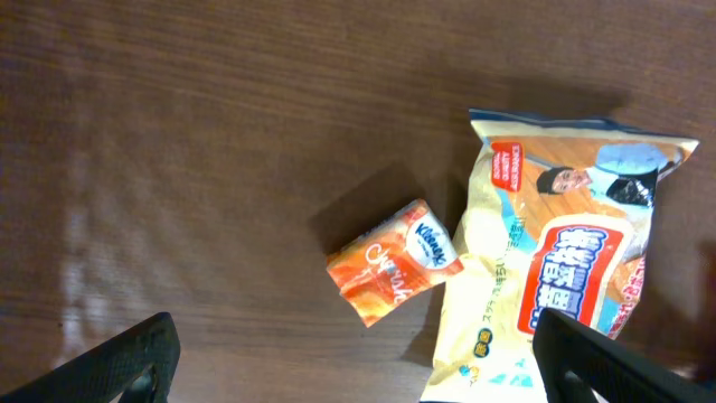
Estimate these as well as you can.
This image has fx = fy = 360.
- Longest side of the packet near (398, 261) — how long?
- 0.076 metres.
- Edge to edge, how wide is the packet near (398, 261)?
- 0.048 metres.
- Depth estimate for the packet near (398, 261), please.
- 0.227 metres.
